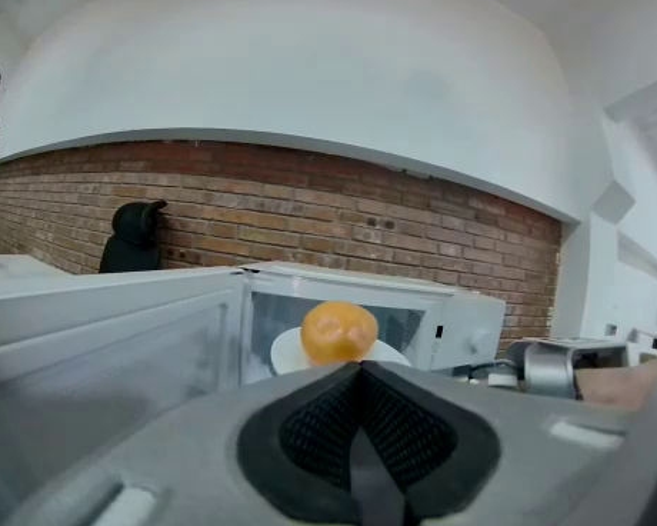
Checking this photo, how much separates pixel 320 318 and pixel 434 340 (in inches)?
9.43

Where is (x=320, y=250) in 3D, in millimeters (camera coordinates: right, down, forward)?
(-30, -46, 810)

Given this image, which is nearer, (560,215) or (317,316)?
(317,316)

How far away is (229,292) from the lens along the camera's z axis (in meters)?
0.271

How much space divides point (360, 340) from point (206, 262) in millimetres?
795

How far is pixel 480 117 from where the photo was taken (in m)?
0.655

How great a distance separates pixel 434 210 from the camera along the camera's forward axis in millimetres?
809

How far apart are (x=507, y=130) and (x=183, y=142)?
1.409 meters

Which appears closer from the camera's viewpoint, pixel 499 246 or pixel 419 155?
pixel 419 155

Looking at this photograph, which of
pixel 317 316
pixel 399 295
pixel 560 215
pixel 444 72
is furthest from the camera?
pixel 560 215

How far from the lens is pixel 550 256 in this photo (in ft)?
2.690

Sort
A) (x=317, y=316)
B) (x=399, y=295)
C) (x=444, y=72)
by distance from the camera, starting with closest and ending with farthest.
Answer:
1. (x=317, y=316)
2. (x=399, y=295)
3. (x=444, y=72)

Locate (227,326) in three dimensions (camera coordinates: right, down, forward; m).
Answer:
(-0.136, 0.085, 0.278)

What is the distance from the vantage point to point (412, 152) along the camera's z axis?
2.187 feet

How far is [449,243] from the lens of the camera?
813 mm

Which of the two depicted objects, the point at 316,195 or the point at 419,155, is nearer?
the point at 419,155

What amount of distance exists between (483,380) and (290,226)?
0.766 metres

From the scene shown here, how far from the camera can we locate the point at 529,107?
0.649m

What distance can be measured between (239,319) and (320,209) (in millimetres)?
582

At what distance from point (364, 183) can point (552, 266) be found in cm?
114.6

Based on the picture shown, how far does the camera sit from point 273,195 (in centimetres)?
80.1

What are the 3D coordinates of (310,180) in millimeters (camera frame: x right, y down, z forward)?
(-73, -314, 800)

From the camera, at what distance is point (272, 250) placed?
0.807m
